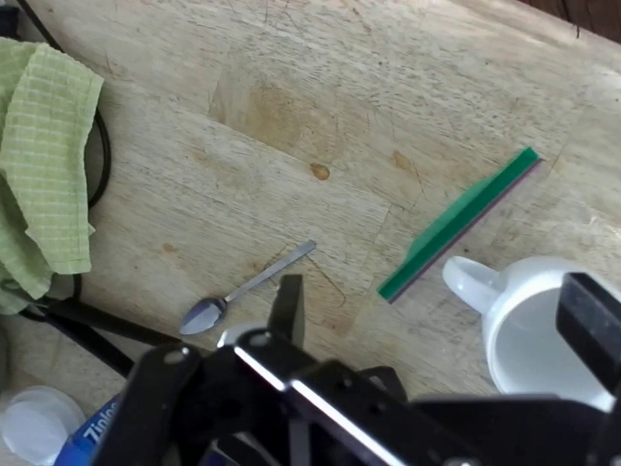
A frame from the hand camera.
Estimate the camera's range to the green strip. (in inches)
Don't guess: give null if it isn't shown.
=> 14.6 inches
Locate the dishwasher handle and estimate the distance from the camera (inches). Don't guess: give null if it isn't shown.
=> null
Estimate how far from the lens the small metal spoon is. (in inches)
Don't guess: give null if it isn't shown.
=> 16.5 inches
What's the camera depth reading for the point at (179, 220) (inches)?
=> 17.0 inches
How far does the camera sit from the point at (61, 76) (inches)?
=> 15.7 inches
